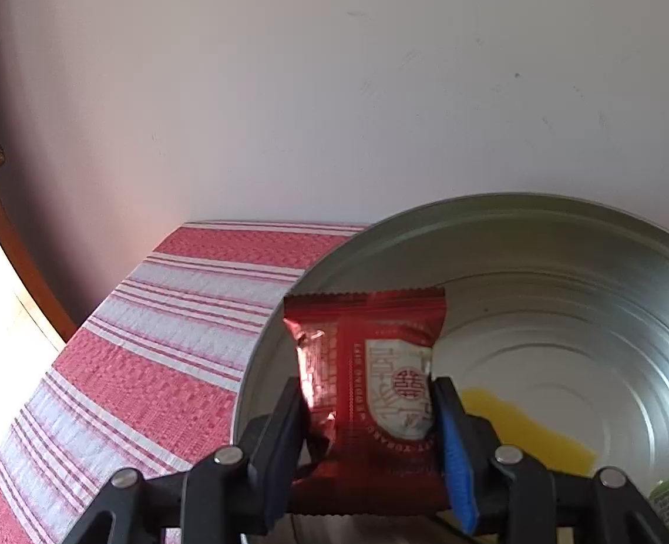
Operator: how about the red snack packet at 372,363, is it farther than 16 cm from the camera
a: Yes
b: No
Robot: b
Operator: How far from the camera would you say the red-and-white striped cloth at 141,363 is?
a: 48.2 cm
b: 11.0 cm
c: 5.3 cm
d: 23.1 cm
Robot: d
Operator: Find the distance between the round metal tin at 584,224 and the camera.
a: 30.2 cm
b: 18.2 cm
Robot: b
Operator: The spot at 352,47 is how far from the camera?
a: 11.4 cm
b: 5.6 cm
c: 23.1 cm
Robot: c
